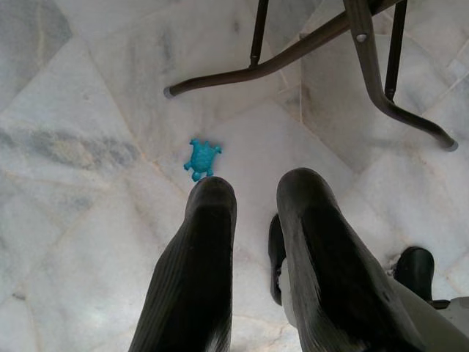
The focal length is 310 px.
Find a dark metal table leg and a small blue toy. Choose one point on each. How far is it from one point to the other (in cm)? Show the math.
Dark metal table leg: pixel (370, 72), depth: about 39.3 cm
Small blue toy: pixel (204, 154), depth: about 66.2 cm
Gap across the image: about 25.8 cm
Depth gap = 66.2 - 39.3 = 26.9 cm
Distance = sqrt(gap across the image^2 + depth gap^2) = sqrt(25.8^2 + 26.9^2) = 37.3 cm
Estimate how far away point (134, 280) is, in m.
0.66
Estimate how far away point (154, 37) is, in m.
0.70
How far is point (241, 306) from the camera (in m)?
0.65
